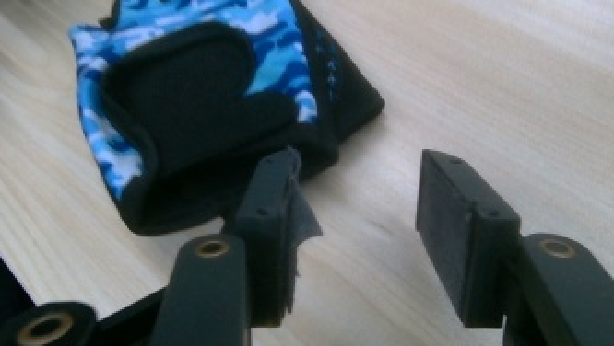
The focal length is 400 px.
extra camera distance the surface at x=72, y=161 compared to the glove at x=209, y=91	3 cm
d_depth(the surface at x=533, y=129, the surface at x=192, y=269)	7 cm
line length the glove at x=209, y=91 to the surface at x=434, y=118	8 cm
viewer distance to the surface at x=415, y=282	13 cm
